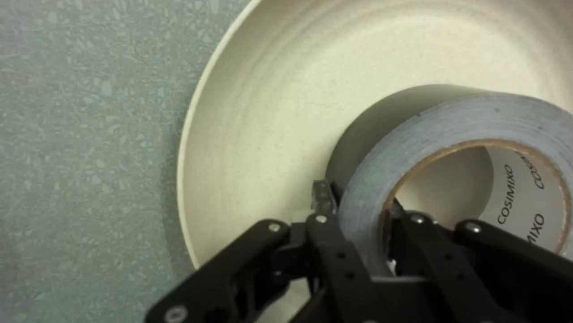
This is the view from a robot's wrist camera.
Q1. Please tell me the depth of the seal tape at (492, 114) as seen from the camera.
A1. about 12.2 cm

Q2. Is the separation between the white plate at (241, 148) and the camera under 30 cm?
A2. yes

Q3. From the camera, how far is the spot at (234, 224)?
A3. about 18.3 cm

